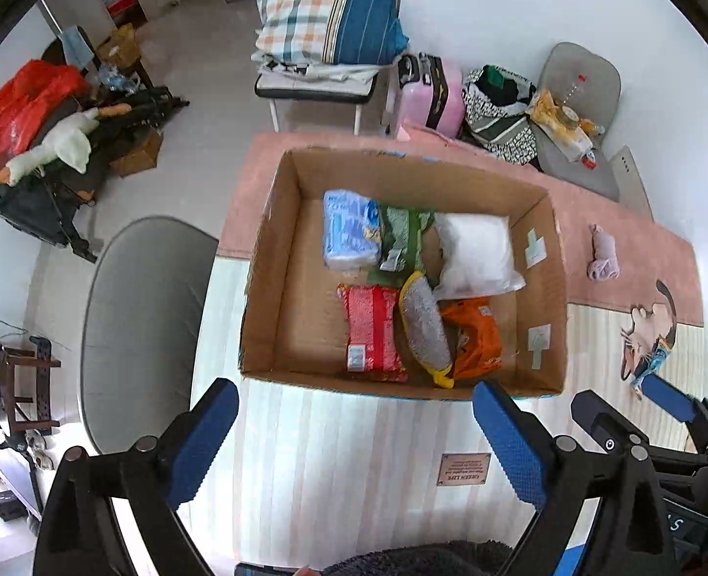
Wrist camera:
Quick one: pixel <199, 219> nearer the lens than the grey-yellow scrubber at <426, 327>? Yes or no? no
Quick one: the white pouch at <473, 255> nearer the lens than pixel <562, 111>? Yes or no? yes
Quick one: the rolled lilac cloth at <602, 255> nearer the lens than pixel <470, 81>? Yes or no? yes
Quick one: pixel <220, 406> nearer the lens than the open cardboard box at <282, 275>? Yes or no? yes
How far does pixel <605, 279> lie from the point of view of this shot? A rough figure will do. About 0.38 m.
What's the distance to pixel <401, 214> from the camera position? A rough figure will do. Close to 0.38 m.
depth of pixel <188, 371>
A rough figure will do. Maybe 0.39 m.
